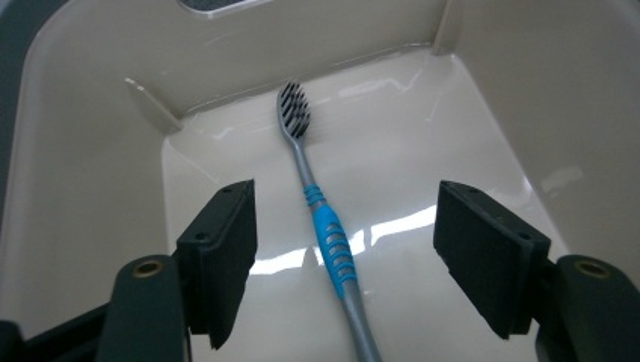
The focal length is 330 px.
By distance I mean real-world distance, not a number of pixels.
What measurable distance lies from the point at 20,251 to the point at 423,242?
142 mm

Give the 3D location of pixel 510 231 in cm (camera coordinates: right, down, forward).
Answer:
(4.1, 1.1, 7.1)

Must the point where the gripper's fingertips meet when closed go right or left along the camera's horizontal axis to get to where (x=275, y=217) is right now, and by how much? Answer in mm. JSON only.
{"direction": "left", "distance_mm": 31}

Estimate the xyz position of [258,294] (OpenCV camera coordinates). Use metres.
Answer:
(-0.027, 0.051, 0.147)

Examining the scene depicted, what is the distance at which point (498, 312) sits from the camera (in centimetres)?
7.5

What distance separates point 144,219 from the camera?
150 mm

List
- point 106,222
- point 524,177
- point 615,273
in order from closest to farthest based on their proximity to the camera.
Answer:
point 615,273 → point 106,222 → point 524,177

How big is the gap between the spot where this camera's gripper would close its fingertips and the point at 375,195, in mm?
46

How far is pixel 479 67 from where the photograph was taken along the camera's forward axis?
0.164 meters

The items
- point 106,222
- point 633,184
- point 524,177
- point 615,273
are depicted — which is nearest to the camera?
point 615,273

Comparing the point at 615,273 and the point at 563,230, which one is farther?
the point at 563,230

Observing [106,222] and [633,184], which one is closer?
[633,184]

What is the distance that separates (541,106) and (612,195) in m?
0.042

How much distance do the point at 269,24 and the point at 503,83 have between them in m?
0.112

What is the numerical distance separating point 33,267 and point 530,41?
18.7 cm

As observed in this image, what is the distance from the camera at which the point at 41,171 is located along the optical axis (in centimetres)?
10.5

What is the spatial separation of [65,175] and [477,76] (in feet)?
0.608

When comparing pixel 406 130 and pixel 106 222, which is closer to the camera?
pixel 106 222

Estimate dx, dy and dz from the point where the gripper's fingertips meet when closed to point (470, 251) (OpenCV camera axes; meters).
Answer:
(0.030, 0.011, -0.028)

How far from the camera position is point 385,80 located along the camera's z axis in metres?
0.178

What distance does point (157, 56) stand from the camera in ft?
0.495

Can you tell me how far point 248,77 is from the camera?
17.6 cm

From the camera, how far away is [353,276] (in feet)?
0.437

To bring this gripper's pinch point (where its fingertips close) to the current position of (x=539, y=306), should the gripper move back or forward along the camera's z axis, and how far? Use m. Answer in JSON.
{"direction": "back", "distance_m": 0.046}

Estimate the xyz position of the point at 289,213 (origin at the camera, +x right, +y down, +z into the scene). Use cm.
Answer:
(-1.5, 1.5, 15.9)

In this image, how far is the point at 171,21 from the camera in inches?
5.51

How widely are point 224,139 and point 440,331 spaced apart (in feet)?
0.456
